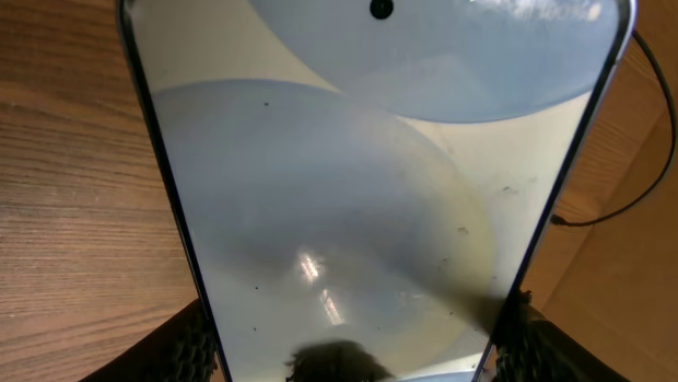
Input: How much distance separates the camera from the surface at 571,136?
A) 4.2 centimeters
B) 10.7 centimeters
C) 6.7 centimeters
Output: C) 6.7 centimeters
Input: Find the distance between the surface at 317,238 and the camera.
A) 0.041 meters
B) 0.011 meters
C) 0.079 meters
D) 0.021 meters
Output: C) 0.079 meters
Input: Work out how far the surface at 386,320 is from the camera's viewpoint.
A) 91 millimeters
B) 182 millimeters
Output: A) 91 millimeters
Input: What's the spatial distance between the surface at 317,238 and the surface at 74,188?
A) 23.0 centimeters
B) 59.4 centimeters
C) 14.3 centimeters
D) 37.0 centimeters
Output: A) 23.0 centimeters
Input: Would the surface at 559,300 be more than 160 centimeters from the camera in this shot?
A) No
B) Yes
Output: A) No
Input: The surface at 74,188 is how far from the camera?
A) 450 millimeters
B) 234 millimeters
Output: B) 234 millimeters
